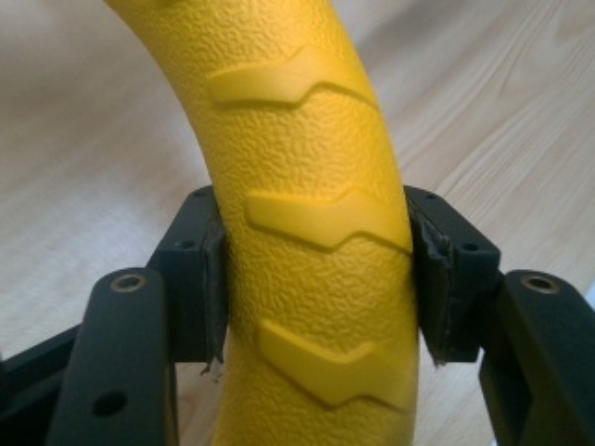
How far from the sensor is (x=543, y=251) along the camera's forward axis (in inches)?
8.24

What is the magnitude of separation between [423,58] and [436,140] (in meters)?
0.051

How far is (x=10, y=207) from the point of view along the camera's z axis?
0.145 m

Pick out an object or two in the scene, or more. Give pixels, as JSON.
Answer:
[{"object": "ring", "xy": [315, 186]}]

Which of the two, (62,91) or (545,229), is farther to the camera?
(545,229)

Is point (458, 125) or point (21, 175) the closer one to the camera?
point (21, 175)

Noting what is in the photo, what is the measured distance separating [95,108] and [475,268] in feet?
0.514

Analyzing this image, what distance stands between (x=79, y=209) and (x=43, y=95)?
2.01 inches

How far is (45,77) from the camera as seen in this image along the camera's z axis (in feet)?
0.533

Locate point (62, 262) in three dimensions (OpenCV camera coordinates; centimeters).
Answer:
(-8.6, 1.5, 14.5)

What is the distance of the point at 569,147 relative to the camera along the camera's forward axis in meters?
0.236

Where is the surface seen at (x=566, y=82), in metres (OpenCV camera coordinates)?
(0.166, -0.087, 0.252)

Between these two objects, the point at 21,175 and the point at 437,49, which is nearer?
the point at 21,175

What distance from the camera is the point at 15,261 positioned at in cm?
14.1

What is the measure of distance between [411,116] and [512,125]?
0.210 feet

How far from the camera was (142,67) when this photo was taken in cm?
17.6

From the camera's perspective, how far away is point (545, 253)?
0.209 metres

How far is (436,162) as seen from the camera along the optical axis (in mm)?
206
